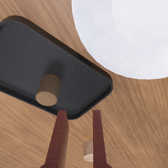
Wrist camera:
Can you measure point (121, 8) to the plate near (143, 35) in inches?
about 1.6 in
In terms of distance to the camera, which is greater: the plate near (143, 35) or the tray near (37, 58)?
the tray
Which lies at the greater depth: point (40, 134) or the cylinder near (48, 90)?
point (40, 134)
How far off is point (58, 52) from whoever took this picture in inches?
about 8.1 in
